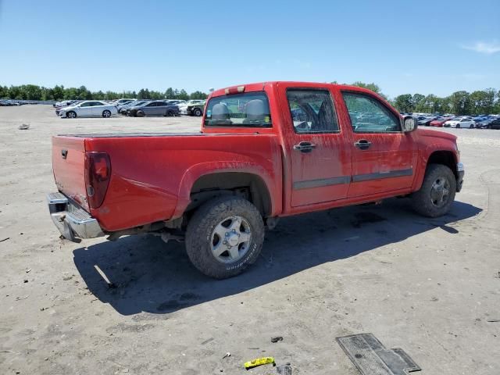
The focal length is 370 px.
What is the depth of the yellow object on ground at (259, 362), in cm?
240.4
